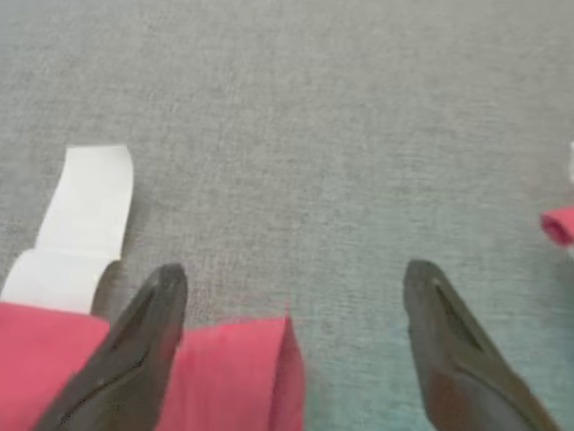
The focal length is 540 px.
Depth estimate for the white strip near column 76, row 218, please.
15.6 cm
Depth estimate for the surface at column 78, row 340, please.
13.0 cm
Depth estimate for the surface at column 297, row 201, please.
16.2 cm
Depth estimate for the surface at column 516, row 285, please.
14.8 cm
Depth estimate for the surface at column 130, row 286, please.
14.5 cm
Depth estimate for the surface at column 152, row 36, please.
20.9 cm
